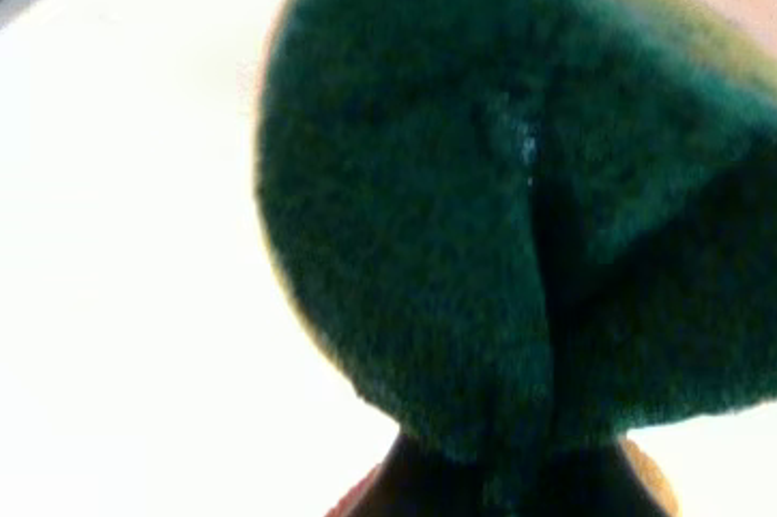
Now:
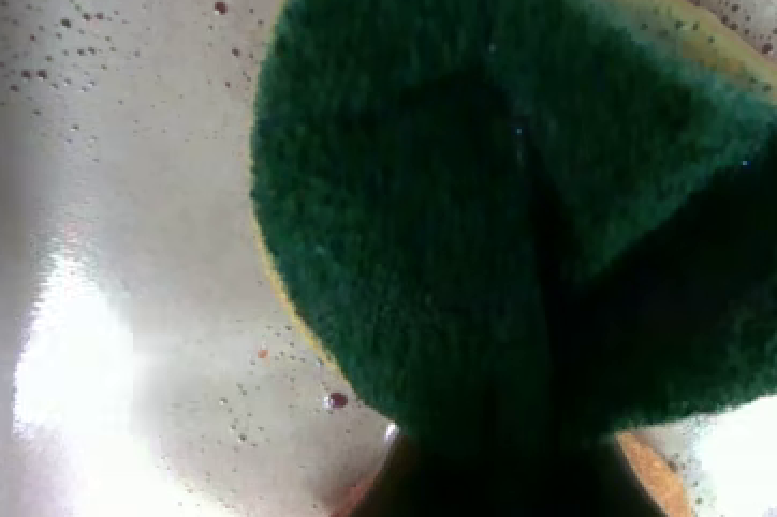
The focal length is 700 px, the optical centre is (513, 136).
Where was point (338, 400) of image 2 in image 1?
out of view
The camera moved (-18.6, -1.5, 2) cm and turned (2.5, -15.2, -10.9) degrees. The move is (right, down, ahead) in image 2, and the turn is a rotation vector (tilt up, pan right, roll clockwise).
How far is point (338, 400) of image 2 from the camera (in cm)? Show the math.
In image 1: out of view, so can't triangulate
Depth by eye ≈ 10.6 cm
